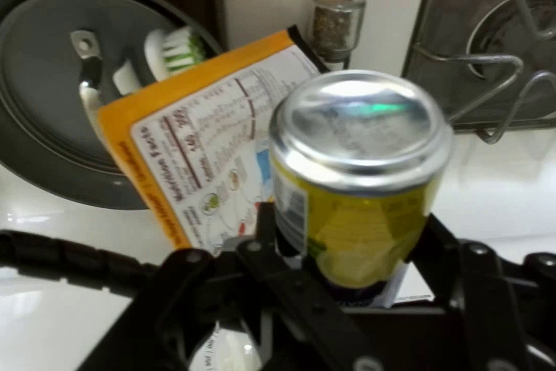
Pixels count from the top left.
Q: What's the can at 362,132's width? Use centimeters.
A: 5.2 cm
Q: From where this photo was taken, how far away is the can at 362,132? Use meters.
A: 0.111 m
